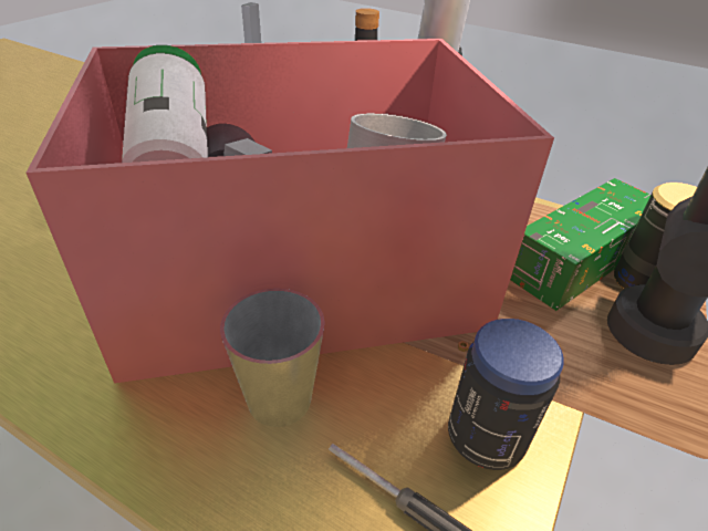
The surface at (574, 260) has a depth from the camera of 529mm.
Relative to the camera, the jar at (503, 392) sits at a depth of 360mm.
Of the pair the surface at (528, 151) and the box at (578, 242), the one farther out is the box at (578, 242).
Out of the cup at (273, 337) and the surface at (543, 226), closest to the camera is the cup at (273, 337).
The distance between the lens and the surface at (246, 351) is 443mm.
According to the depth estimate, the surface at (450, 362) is 507mm from the camera.
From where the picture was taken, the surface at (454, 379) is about 490mm away.
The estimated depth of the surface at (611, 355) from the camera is 522mm.
